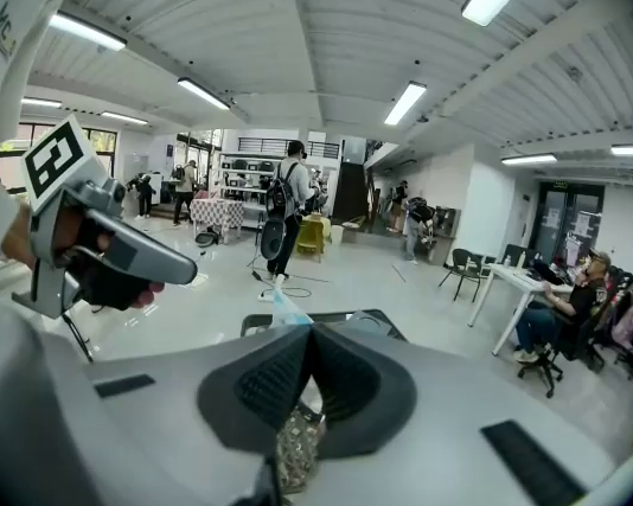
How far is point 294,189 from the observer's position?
1.830 m

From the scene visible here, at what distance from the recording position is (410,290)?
2.370m

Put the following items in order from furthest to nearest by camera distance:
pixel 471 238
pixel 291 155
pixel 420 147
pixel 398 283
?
pixel 420 147 → pixel 471 238 → pixel 398 283 → pixel 291 155

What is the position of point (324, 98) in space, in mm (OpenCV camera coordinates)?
(163, -2788, 2587)

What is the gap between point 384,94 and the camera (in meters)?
2.079

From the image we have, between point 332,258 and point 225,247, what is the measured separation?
6.194ft

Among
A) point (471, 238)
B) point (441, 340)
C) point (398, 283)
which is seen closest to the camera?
point (441, 340)

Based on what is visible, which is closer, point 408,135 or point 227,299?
point 227,299

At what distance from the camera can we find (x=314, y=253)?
127.04 inches

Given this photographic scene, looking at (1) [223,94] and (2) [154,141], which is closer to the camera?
(1) [223,94]

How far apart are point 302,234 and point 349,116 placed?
9.058ft

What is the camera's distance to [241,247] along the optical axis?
3.036 m

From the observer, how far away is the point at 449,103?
5.612 ft

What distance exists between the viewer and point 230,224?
9.992 ft

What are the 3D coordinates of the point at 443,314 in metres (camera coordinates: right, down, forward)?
(1.525, 0.766, 1.881)

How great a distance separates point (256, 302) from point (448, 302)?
2428 millimetres

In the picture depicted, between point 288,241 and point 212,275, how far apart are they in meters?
1.060

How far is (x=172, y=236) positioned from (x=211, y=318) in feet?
8.527

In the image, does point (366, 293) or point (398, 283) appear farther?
point (398, 283)

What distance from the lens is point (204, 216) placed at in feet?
9.536

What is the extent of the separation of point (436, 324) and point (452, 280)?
1598 millimetres

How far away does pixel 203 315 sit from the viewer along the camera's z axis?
1.418 meters

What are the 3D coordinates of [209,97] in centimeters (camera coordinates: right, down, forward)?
(-169.1, -241.4, 194.7)
